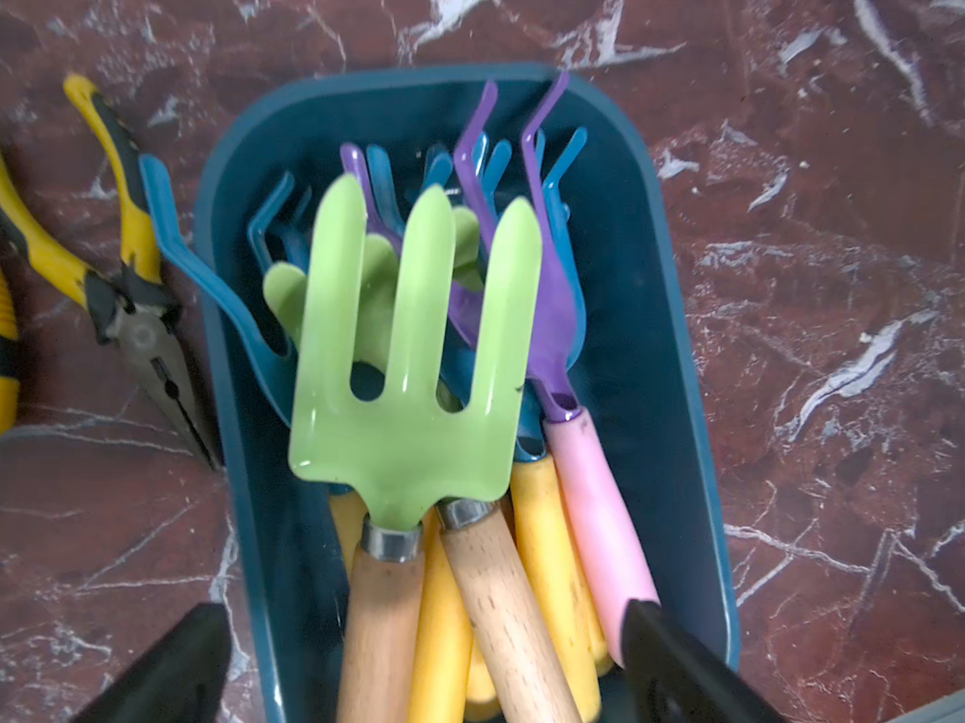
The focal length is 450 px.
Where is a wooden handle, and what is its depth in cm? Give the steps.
Position in the image: (513, 637)
Edges: (485, 660), (549, 636)
Span in pixels = √((549 - 485)² + (660 - 636)²) = 68 px
True span ≈ 2.2 cm
Depth = focal length × true span / span in pixels = 450 × 2.2 / 68 = 14.6 cm
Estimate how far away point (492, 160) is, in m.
0.166
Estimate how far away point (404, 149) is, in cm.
18.1
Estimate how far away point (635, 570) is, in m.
0.173
